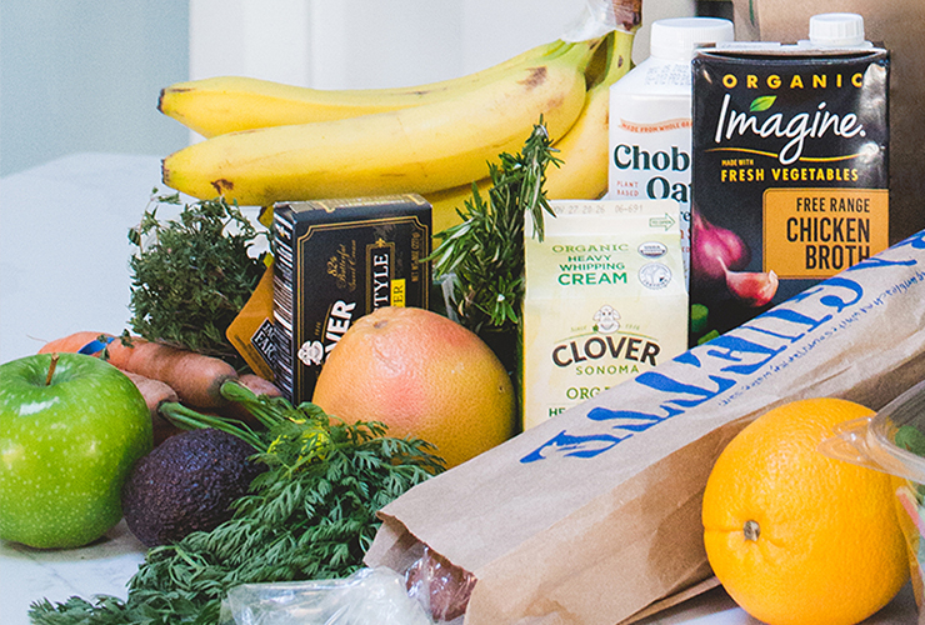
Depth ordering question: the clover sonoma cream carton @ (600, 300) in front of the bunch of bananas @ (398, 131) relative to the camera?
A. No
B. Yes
B
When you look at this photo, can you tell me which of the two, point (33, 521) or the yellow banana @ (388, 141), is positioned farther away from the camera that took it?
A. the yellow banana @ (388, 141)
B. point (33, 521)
A
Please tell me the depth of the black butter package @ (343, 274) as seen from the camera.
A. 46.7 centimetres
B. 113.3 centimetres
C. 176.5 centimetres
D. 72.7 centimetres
D
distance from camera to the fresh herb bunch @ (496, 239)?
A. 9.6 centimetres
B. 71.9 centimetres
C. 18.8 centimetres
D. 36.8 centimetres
B
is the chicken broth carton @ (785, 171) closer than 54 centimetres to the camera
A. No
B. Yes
A
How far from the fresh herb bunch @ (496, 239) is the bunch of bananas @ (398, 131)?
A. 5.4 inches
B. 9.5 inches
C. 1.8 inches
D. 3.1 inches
A
